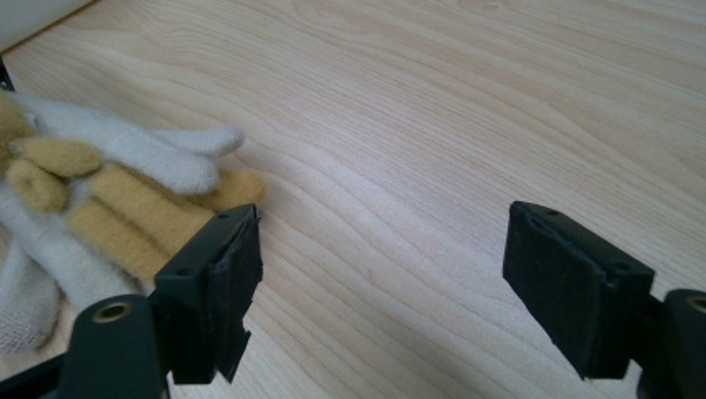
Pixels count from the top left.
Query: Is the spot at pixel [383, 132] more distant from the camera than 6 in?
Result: Yep
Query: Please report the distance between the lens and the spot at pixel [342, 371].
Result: Approx. 5.6 in
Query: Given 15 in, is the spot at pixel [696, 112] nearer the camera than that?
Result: Yep
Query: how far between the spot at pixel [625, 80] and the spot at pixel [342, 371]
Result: Approx. 8.5 in
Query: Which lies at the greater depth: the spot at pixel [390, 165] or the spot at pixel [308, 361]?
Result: The spot at pixel [390, 165]
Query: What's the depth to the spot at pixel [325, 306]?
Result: Approx. 6.2 in
